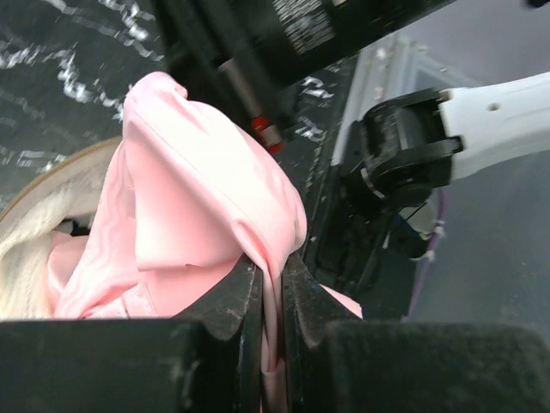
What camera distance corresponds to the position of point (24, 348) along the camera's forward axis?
0.03 metres

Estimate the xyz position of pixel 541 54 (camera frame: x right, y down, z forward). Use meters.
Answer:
(0.388, -0.221, 0.532)

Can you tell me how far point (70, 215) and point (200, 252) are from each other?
0.493 ft

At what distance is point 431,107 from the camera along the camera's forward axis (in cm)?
30.9

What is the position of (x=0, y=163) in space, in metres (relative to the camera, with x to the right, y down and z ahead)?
(-0.248, -0.038, 0.334)

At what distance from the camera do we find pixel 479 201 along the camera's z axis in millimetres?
482

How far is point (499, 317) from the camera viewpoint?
0.42 metres

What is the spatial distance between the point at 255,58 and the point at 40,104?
30.2 centimetres

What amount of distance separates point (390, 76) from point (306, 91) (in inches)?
5.60

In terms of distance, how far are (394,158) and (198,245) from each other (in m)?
0.22

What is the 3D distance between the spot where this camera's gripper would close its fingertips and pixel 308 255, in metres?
0.24

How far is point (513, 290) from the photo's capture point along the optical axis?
0.45m

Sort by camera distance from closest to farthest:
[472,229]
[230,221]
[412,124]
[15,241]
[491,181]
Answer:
[230,221] < [15,241] < [412,124] < [472,229] < [491,181]

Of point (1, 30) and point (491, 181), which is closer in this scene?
point (1, 30)

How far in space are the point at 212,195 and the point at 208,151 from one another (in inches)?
0.68

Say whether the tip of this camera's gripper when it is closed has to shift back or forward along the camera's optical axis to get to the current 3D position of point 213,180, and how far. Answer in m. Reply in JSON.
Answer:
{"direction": "back", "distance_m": 0.029}

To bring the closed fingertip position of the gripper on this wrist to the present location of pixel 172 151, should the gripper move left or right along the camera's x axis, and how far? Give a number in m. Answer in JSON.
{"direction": "left", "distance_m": 0.033}

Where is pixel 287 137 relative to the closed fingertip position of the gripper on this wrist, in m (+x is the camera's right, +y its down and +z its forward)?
(0.007, -0.054, 0.032)

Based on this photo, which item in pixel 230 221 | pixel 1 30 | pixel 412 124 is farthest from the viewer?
pixel 1 30

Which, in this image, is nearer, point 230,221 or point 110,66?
point 230,221

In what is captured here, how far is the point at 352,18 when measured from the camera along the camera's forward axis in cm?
15.7

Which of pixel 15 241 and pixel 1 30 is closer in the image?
pixel 15 241

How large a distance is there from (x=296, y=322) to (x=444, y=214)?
0.43 metres

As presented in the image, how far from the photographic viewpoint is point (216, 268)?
0.13 meters

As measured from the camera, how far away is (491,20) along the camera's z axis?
0.49 metres

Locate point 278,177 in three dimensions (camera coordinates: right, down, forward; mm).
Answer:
(1, -10, 133)

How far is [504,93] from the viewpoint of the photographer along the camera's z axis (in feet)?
0.94
